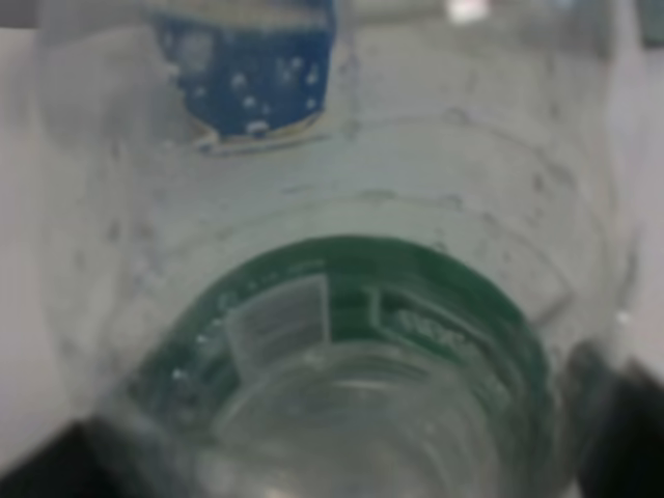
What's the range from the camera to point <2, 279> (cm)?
17.1 centimeters

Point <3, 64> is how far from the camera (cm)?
24.9 centimeters

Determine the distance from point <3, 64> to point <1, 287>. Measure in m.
0.123 meters

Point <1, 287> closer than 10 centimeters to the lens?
no

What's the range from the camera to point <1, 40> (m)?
0.256 meters

